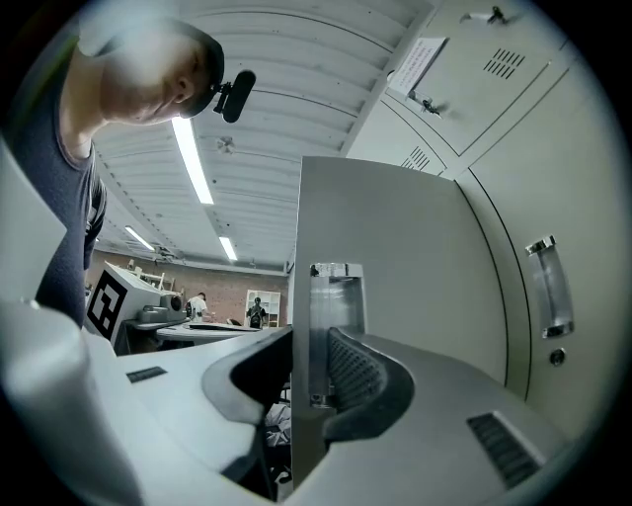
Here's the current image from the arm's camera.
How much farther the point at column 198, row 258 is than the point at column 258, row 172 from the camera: 2.205 m.
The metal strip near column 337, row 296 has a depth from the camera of 0.112 m.
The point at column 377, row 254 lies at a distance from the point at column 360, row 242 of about 0.017 m.
